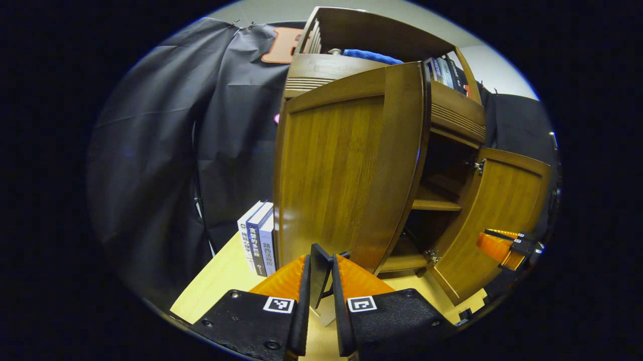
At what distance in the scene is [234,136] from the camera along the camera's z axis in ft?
1.81

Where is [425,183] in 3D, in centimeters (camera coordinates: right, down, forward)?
(41.5, 0.3, 54.5)

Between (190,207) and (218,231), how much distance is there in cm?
19.8

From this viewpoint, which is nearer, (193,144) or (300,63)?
(300,63)

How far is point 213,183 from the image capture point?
559 mm

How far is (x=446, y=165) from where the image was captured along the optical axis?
42.7 cm

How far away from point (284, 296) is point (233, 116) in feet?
2.20

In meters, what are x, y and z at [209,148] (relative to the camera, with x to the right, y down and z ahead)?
(-0.438, -0.153, 0.508)

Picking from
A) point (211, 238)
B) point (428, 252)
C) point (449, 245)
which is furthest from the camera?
point (211, 238)

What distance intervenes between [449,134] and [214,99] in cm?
78.1

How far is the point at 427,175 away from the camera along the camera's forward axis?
53.7cm

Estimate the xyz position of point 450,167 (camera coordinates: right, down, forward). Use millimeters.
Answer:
(426, -57, 402)

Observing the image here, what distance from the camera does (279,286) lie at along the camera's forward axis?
0.263 feet

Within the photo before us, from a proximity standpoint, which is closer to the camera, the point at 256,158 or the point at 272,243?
the point at 272,243

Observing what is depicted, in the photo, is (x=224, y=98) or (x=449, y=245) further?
(x=224, y=98)

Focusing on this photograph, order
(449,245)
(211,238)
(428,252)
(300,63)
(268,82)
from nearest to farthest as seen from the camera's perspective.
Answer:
1. (300,63)
2. (449,245)
3. (428,252)
4. (268,82)
5. (211,238)

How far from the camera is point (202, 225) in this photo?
1.884 ft

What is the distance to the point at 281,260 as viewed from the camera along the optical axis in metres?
0.39

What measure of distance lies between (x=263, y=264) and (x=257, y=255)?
5.1 centimetres

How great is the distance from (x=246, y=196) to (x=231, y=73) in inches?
25.06

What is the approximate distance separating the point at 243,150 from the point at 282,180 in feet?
1.25

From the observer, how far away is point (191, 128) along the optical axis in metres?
0.41

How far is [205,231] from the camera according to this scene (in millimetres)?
597
